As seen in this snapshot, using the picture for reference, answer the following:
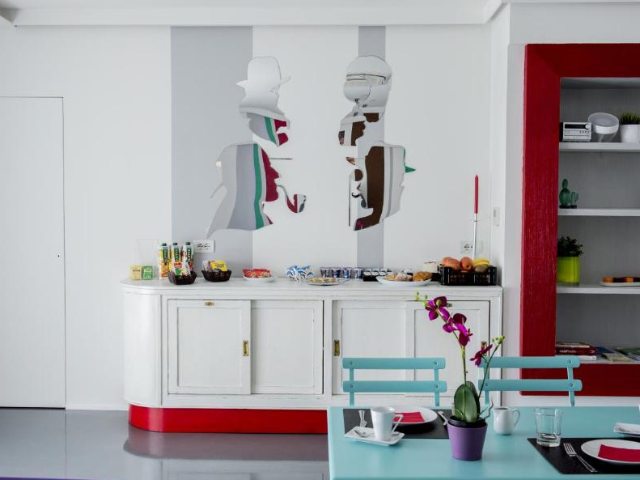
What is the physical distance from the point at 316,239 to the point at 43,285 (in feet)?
6.84

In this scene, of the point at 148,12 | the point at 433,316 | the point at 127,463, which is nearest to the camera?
the point at 433,316

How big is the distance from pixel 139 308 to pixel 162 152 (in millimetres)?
1184

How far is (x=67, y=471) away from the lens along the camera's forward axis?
374 cm

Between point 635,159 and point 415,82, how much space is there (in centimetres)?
165

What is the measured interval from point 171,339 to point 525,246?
2428 millimetres

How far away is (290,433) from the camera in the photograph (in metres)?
4.41

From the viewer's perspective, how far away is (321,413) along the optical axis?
4403 millimetres

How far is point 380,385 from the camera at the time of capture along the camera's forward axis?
2.97 metres

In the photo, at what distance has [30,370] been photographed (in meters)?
4.86

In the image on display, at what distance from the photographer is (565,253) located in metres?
4.42

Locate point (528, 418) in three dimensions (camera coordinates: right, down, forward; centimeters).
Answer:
(80, 69, 251)

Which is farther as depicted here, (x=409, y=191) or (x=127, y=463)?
(x=409, y=191)

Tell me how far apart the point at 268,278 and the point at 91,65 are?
2.08 meters

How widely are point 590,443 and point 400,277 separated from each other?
7.56ft

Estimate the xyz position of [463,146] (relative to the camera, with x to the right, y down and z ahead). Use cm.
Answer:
(105, -69, 477)

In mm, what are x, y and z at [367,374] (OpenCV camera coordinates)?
(320, 902, 4373)

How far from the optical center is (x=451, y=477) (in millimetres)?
1962

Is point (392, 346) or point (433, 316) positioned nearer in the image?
point (433, 316)

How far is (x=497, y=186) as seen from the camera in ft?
14.8

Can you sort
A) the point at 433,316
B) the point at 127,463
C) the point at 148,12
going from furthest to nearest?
the point at 148,12 → the point at 127,463 → the point at 433,316

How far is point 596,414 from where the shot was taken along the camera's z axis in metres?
2.61

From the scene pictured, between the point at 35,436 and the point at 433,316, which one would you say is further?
the point at 35,436
